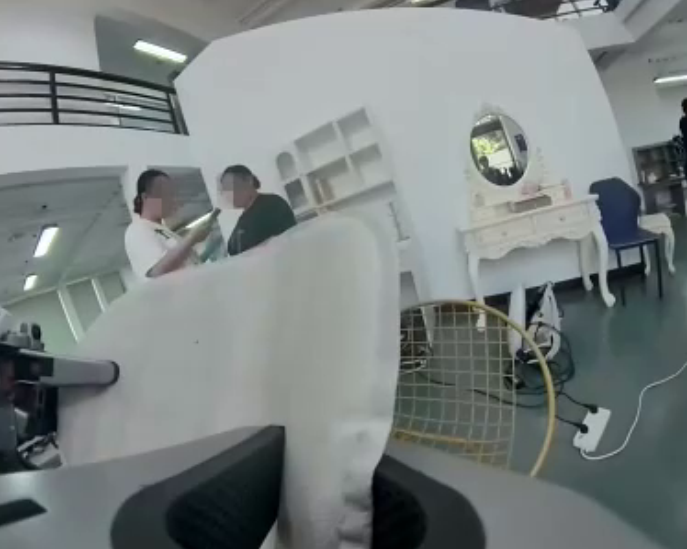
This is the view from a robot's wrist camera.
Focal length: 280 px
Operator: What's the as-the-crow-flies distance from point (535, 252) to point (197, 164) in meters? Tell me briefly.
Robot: The Euclidean distance from point (535, 252) to point (197, 164) measures 3.68 metres.
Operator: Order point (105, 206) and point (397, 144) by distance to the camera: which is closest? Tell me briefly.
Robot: Checking point (105, 206) against point (397, 144), the one with less depth is point (397, 144).
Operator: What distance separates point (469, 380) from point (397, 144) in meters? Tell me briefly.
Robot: Between point (469, 380) and point (397, 144), the distance is 1.86 metres.
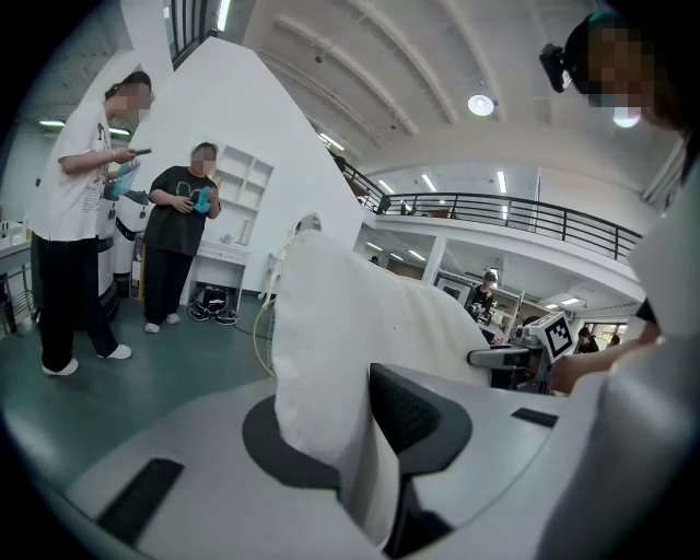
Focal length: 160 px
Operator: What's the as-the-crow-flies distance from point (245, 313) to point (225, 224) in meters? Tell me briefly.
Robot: The Euclidean distance from point (245, 313) to point (225, 224) measures 1.19 metres.
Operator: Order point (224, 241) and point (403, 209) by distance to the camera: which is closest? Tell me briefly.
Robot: Checking point (224, 241) against point (403, 209), the one with less depth is point (224, 241).
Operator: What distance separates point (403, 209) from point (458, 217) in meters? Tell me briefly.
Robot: Between point (403, 209) and point (458, 217), the distance is 1.72 metres.
